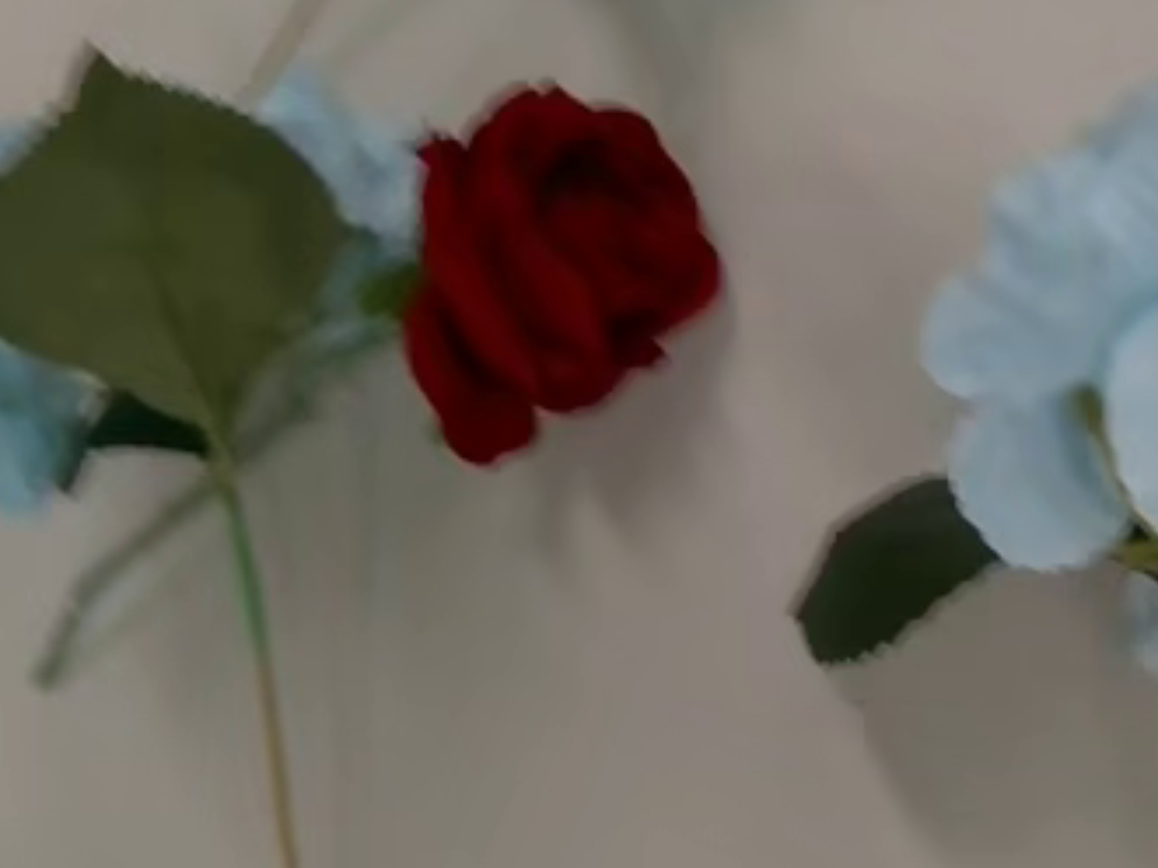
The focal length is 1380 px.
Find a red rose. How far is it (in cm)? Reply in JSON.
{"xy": [547, 246], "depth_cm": 30.9}
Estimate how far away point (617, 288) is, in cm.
32.3
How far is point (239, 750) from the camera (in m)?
0.427
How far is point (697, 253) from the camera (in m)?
0.351
